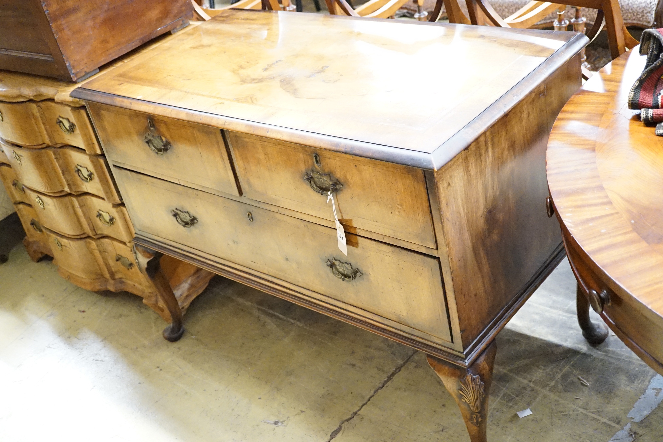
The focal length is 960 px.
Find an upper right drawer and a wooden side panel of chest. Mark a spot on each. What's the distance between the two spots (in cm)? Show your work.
Upper right drawer: at (343, 175), depth: about 196.6 cm
Wooden side panel of chest: at (501, 211), depth: about 203.8 cm
Offset across the image: about 34.5 cm
Depth offset = 203.8 - 196.6 = 7.2 cm
Straight-line distance = sqrt(offset across the image^2 + depth offset^2) = sqrt(34.5^2 + 7.2^2) = 35.2 cm
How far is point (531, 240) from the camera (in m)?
2.17
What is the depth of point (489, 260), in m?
2.04
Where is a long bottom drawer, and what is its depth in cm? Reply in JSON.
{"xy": [294, 252], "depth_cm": 221.1}
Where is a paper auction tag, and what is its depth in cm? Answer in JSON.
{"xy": [338, 227], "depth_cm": 203.9}
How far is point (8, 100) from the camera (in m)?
2.59
